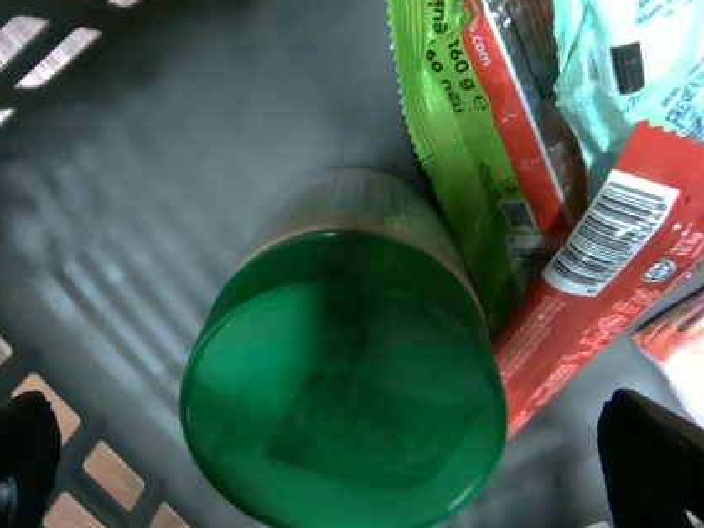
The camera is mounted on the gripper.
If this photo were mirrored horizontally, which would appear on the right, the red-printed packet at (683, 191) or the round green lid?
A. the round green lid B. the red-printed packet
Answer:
A.
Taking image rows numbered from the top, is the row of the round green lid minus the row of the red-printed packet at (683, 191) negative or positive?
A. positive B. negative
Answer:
A.
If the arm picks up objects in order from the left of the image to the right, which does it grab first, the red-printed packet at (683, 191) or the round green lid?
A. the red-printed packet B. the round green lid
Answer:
B.
